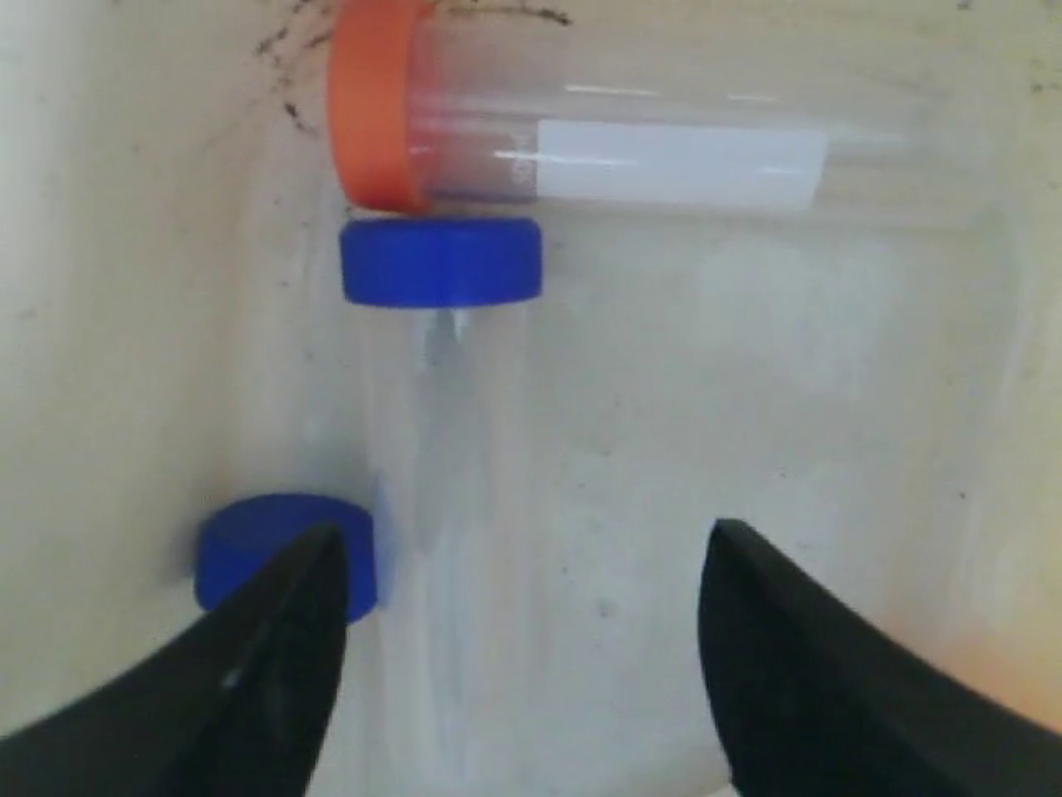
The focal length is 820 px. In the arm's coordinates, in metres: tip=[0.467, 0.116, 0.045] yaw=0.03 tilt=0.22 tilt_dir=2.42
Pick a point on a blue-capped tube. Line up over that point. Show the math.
Blue-capped tube: at (443, 384)
Spot straight below the gripper: (559, 478)
Offset right in the picture ≈ -0.023 m
Offset up in the picture ≈ 0.019 m
Picture right, in the arm's axes = (cos(yaw), sin(yaw)) = (cos(0.03), sin(0.03)) = (1.000, 0.030)
Picture up, in the arm's axes = (-sin(yaw), cos(yaw)) = (-0.030, 1.000)
Move = offset right · picture right + offset up · picture up = -0.023 · (1.000, 0.030) + 0.019 · (-0.030, 1.000) = (-0.024, 0.018) m
Target = tip + move = (0.467, 0.116) + (-0.024, 0.018) = (0.443, 0.134) m
Distance to move = √((-0.024)² + 0.018²) = 0.030 m
Lined up before moving (within 0.02 m)? 0.030 ≥ 0.02, so no
